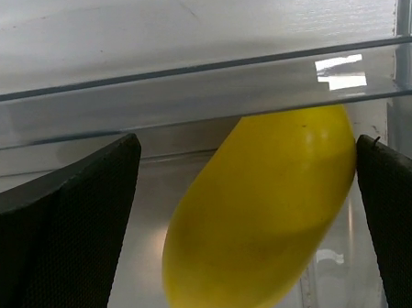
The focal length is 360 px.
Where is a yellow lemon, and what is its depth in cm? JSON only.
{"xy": [262, 216], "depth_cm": 12.9}
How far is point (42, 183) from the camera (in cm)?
9.9
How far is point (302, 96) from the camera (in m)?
0.16
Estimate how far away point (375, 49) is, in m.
0.16
